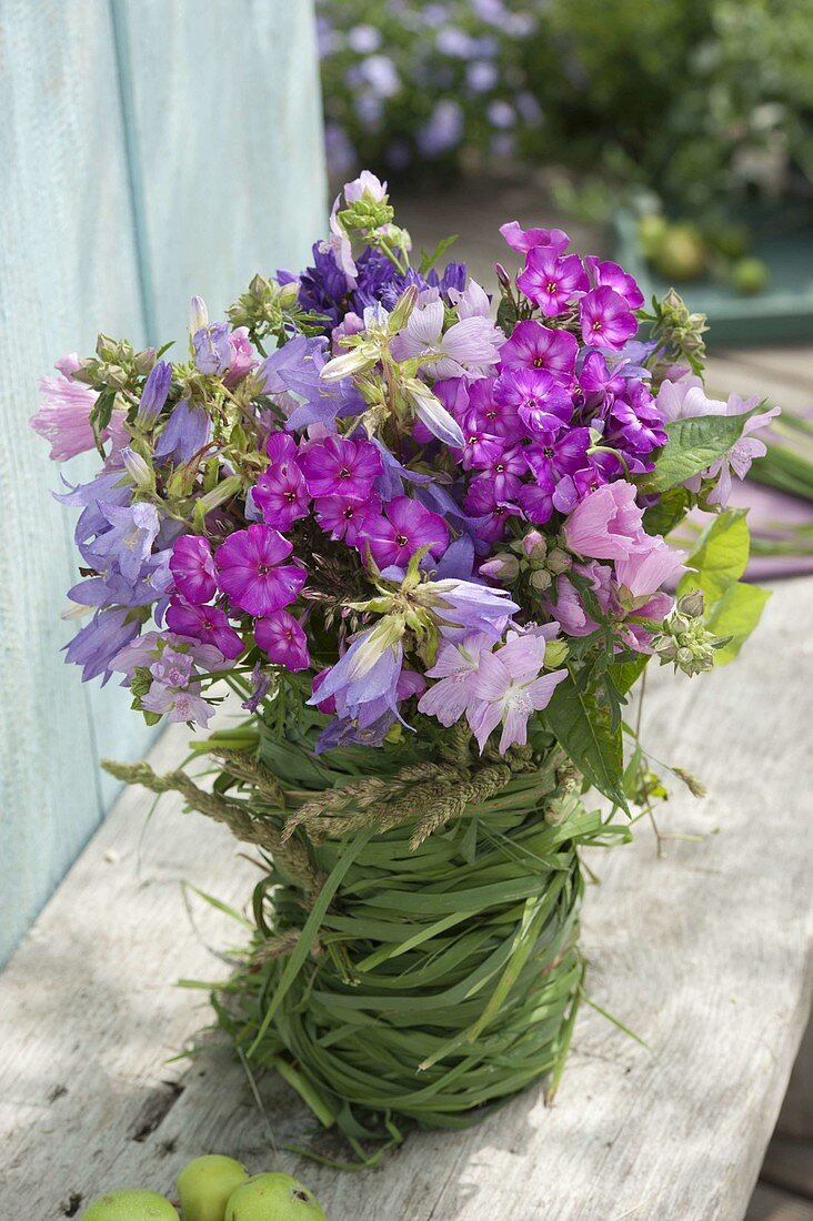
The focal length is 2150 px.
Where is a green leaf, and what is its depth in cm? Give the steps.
Pixel: (590, 737)
Opposite edges: (560, 683), (628, 814)
Size in the image = √((628 - 560)² + (814 - 683)²) = 148 px
Real size ≈ 5.5 cm
Depth = focal length × real size / size in the image = 2150 × 5.5 / 148 = 79.9 cm
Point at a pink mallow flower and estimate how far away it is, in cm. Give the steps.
Pixel: (701, 405)
Opposite edges: (680, 379), (746, 474)
Size in the image = √((746 - 680)² + (474 - 379)²) = 116 px
Real size ≈ 4.4 cm
Depth = focal length × real size / size in the image = 2150 × 4.4 / 116 = 81.6 cm
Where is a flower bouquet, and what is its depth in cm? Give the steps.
Pixel: (408, 626)
Opposite edges: (385, 194), (392, 1139)
Size in the image = √((392 - 385)² + (1139 - 194)²) = 945 px
Real size ≈ 34.9 cm
Depth = focal length × real size / size in the image = 2150 × 34.9 / 945 = 79.4 cm
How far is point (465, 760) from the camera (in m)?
0.815
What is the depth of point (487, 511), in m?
0.771
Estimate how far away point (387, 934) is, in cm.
86.5
